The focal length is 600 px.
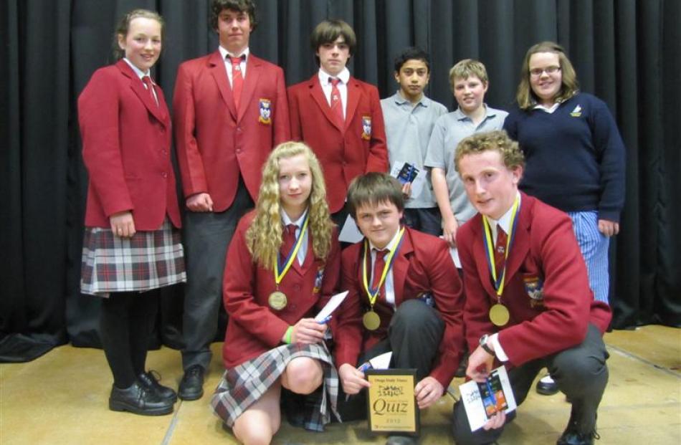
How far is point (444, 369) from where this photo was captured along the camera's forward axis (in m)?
1.85

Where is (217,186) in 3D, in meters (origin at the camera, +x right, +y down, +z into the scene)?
(-0.48, -0.14, 2.31)

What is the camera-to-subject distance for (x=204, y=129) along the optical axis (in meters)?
2.32

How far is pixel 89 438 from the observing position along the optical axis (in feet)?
6.08

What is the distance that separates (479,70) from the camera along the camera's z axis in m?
2.46

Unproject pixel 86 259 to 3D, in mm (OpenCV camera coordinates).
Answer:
(-877, 129, 2062)

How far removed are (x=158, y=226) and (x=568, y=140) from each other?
5.07ft

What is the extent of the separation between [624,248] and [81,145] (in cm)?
284

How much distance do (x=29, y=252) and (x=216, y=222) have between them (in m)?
1.14

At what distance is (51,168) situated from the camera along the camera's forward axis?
285 cm

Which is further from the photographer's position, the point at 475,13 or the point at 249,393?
the point at 475,13

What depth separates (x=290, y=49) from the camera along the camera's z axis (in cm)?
291

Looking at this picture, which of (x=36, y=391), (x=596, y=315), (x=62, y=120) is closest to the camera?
(x=596, y=315)

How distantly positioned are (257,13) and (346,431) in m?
1.77

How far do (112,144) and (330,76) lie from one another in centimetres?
92

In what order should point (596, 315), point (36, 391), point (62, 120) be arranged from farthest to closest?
point (62, 120) > point (36, 391) > point (596, 315)

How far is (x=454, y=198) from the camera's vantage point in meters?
2.49

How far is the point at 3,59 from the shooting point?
110 inches

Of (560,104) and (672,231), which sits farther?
(672,231)

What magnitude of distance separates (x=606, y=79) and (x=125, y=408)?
9.17 feet

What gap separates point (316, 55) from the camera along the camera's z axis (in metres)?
2.53

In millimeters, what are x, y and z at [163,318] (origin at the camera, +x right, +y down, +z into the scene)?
(-860, 465, 2895)

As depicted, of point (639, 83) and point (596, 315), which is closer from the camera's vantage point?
point (596, 315)
